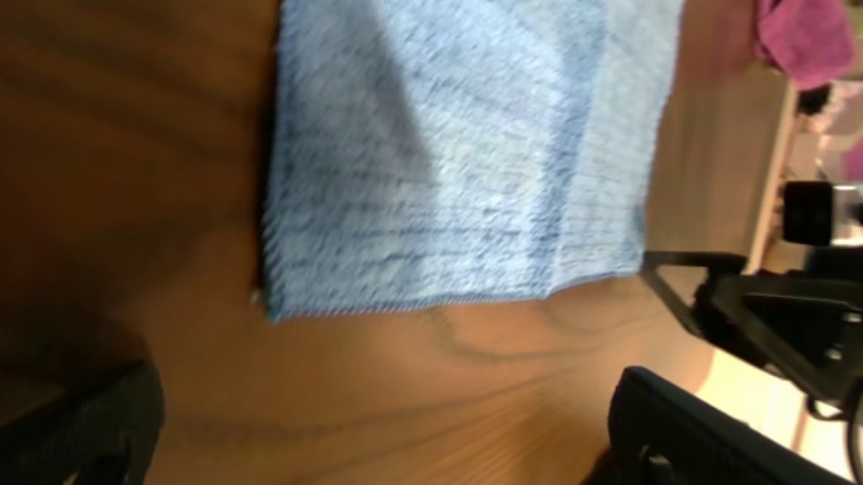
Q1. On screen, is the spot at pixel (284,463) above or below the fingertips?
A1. In the picture, the spot at pixel (284,463) is below the fingertips.

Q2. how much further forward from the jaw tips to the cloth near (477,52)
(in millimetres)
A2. The cloth near (477,52) is 94 millimetres ahead.

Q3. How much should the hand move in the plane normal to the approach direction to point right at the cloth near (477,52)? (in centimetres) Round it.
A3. It's 3 centimetres to the right and 5 centimetres up.

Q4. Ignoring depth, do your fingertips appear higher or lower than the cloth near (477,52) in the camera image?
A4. In the camera image, the fingertips appear lower than the cloth near (477,52).

